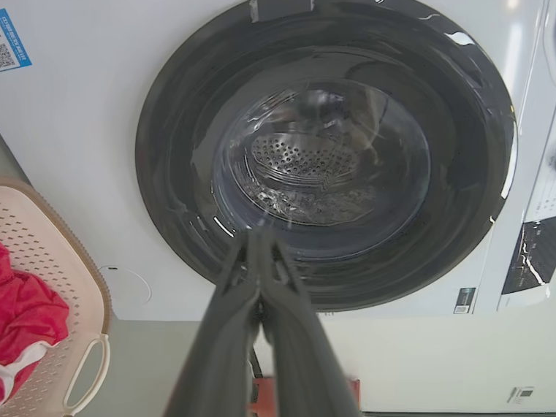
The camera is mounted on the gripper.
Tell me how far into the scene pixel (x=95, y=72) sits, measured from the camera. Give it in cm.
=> 43.7
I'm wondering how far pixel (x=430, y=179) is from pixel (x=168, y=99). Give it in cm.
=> 36.1
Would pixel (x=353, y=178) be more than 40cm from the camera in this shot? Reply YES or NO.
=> YES
